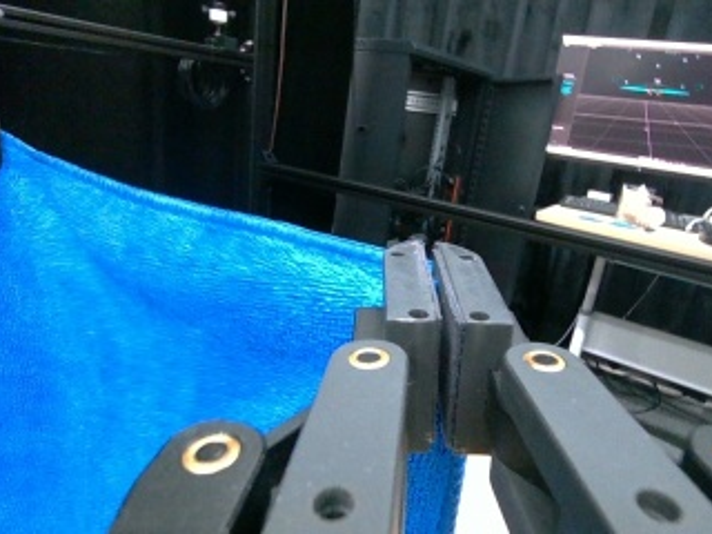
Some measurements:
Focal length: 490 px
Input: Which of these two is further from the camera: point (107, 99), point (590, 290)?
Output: Between point (107, 99) and point (590, 290), the one lying at greater depth is point (590, 290).
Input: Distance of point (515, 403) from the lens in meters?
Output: By my estimate, point (515, 403) is 0.07 m from the camera.
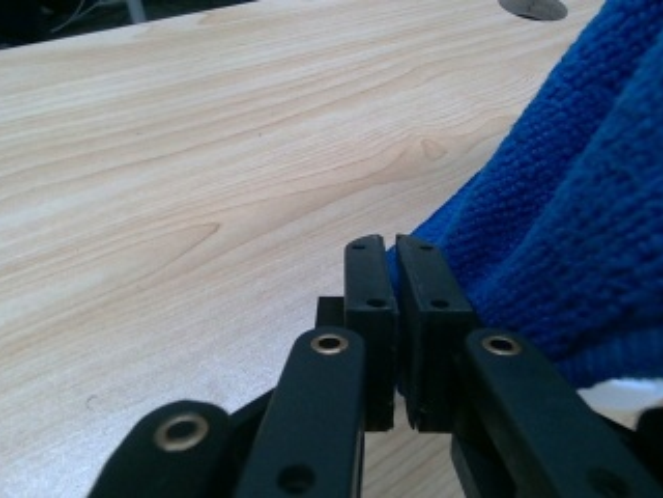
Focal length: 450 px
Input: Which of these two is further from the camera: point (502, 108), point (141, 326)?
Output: Between point (502, 108) and point (141, 326), the one lying at greater depth is point (502, 108).
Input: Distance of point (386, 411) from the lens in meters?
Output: By my estimate, point (386, 411) is 0.08 m from the camera.
